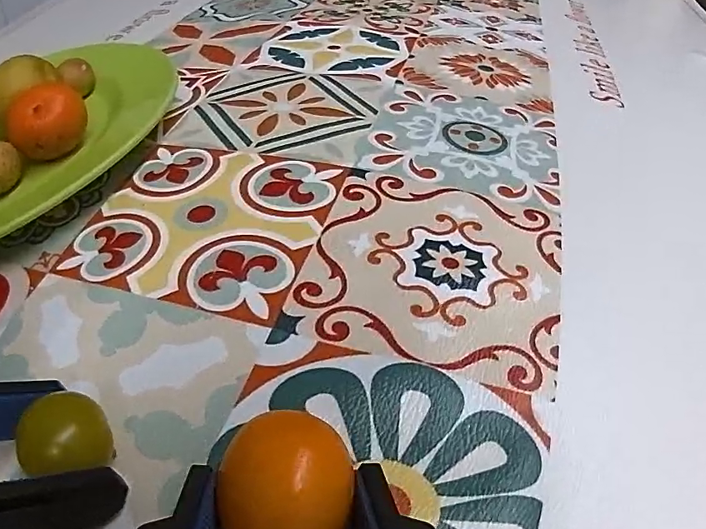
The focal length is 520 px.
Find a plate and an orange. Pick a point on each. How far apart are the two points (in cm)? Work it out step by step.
Plate: at (119, 100), depth ≈ 25.4 cm
Orange: at (284, 490), depth ≈ 10.2 cm
Offset across the image ≈ 18.8 cm
Depth offset = 25.4 - 10.2 = 15.2 cm
Total distance = √(offset across the image² + depth offset²) = √(18.8² + 15.2²) = 24.2 cm
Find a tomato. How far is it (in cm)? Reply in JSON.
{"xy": [65, 433], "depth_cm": 12.1}
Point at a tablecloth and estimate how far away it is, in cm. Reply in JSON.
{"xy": [693, 233], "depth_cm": 17.8}
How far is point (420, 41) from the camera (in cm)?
29.8
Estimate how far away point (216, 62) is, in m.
0.296
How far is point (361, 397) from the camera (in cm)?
14.7
